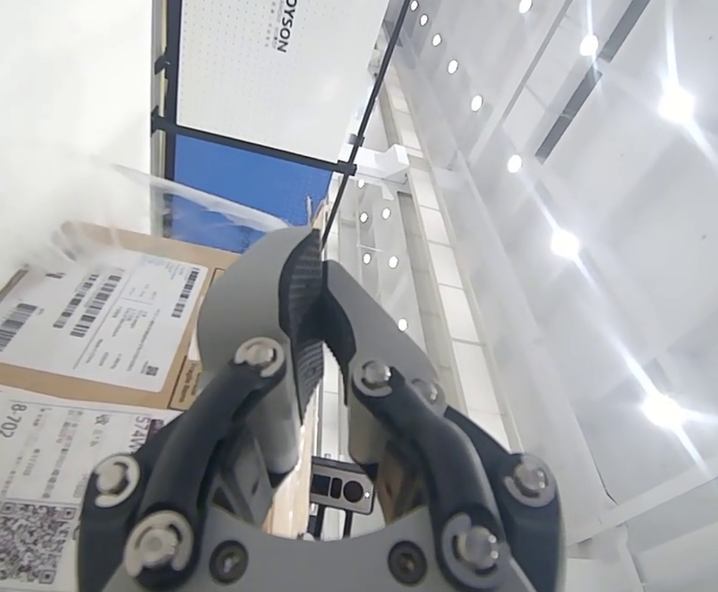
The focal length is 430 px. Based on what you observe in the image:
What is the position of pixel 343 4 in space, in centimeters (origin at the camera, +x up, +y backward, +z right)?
(134.5, -184.2, -6.4)

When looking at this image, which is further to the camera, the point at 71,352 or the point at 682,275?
the point at 682,275

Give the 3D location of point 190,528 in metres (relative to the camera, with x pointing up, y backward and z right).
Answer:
(-0.034, -0.062, -0.024)

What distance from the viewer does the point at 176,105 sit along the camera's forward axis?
213.6 centimetres

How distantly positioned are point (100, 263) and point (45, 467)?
13.0 cm

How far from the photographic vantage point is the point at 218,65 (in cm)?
200.2

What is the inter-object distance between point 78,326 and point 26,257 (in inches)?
2.64

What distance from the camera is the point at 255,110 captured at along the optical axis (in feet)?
7.138

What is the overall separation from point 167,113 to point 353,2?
1136 mm

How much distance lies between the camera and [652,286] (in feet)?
14.914

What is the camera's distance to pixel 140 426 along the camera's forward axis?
0.184m

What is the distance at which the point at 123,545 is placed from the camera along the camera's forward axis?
6.3cm

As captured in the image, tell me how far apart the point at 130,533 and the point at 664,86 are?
5.895m

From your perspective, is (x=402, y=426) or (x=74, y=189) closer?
(x=402, y=426)

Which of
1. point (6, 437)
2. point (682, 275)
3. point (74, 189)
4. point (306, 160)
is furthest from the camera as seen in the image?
point (682, 275)

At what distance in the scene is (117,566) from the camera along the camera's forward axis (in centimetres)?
6.1

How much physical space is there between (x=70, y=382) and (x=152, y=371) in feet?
0.121

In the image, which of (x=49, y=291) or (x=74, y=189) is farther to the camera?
(x=74, y=189)

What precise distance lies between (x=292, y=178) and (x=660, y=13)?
4.728m

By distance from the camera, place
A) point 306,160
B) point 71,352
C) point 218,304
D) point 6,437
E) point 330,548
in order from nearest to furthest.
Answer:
point 330,548 < point 218,304 < point 6,437 < point 71,352 < point 306,160

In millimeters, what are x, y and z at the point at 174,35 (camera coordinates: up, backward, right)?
(1273, -1888, -895)

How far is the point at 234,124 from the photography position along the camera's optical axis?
2.228 m

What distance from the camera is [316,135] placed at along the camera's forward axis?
7.545 ft
